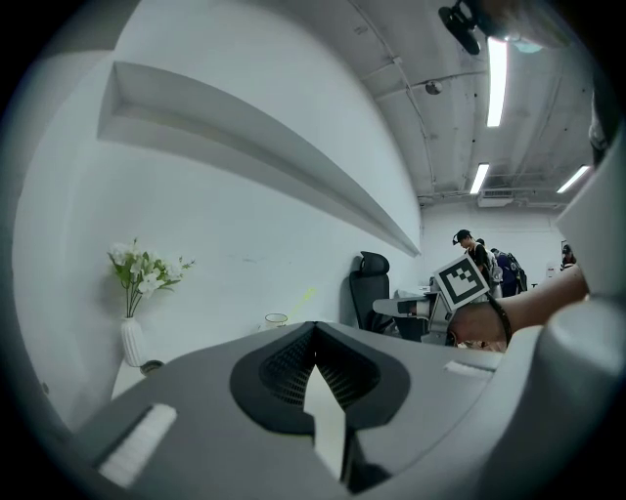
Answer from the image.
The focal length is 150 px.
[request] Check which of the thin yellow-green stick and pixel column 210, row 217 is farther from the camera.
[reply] The thin yellow-green stick
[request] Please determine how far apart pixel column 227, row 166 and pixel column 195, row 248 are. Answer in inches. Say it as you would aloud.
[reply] Eleven inches
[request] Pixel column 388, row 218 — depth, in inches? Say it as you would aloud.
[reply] Forty-eight inches
